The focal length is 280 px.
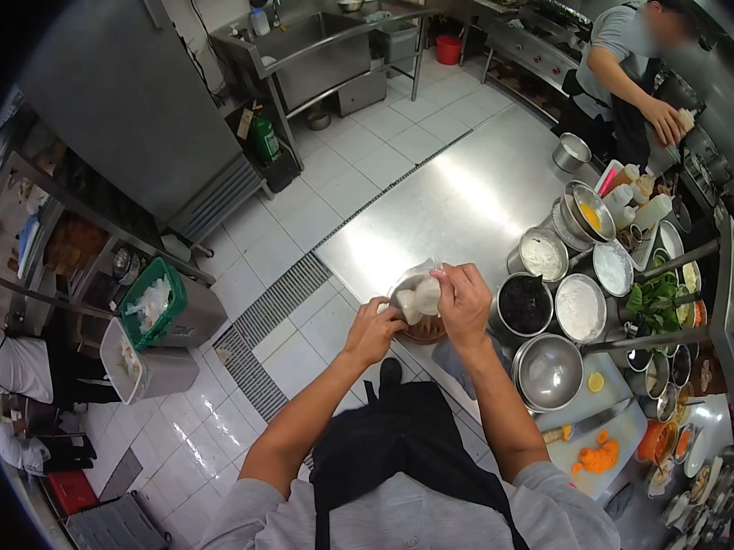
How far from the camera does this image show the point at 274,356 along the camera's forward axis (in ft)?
4.848

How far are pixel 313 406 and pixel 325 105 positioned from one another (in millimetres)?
1994

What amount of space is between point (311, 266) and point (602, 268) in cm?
143.7

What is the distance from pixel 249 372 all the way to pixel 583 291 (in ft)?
5.333

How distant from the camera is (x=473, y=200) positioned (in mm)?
704

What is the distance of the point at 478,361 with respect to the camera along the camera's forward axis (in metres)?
0.370

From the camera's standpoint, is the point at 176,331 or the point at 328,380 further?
the point at 176,331

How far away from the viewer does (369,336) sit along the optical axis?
0.497 m

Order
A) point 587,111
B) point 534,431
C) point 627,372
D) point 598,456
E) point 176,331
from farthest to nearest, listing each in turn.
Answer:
point 176,331 → point 587,111 → point 627,372 → point 598,456 → point 534,431

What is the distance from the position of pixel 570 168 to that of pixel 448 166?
0.452 m

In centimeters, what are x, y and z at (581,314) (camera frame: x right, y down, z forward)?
(51.2, 9.0, 53.0)

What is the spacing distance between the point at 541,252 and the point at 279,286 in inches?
54.67

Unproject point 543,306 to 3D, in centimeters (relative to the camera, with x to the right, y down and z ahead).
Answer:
(39.7, 6.8, 54.7)

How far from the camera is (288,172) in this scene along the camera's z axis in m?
1.727

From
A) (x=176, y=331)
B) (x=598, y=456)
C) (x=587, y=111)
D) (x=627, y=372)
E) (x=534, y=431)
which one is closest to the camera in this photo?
(x=534, y=431)

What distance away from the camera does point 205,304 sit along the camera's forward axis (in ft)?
5.342

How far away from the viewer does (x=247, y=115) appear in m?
1.297

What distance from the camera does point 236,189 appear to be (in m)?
1.411

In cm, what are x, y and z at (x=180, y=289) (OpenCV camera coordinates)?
(-84.1, 5.5, 106.2)

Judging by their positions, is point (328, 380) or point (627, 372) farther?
point (627, 372)

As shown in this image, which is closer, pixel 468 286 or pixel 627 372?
pixel 468 286

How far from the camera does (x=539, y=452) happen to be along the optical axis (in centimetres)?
30.4

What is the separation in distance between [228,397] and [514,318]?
1576mm
